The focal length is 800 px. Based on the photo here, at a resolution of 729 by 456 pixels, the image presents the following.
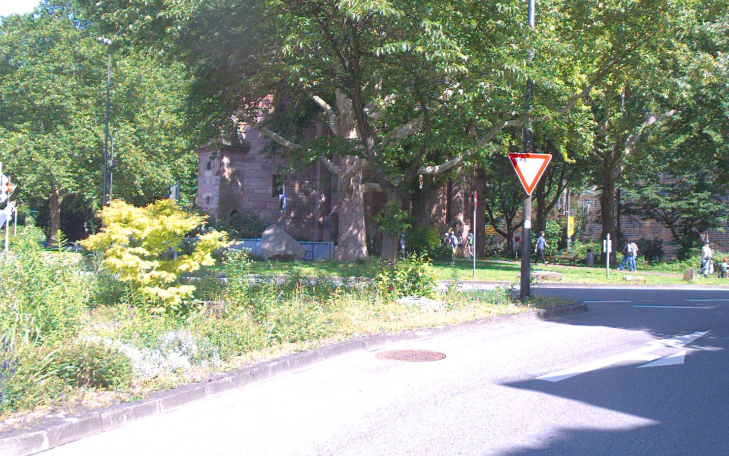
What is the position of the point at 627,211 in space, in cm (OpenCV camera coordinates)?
(2542, -154, 7619)

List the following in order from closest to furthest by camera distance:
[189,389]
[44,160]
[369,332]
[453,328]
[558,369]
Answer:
[189,389] < [558,369] < [369,332] < [453,328] < [44,160]

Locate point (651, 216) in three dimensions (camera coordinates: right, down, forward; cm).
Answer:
(2748, -105, 7533)

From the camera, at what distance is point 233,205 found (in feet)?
167

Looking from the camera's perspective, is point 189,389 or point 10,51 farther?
point 10,51

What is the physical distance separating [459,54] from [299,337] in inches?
172

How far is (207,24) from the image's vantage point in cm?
1248

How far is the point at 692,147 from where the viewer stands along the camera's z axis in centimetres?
4555

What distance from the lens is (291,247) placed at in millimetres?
33241

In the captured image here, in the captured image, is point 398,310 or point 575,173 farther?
point 575,173

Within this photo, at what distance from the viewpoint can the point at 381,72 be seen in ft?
44.4

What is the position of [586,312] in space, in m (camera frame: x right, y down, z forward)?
(3.88, 1.40, 13.83)

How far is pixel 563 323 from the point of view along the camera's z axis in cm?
1231

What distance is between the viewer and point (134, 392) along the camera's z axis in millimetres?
6625

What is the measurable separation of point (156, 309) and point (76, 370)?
14.2ft

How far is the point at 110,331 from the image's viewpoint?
8652 millimetres

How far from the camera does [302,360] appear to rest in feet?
27.8

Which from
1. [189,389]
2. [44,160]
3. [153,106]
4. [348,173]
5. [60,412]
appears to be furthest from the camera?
[153,106]

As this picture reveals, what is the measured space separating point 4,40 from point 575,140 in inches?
2017

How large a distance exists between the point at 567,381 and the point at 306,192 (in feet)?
144

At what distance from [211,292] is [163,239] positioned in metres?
1.34

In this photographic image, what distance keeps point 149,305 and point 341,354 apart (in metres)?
2.27
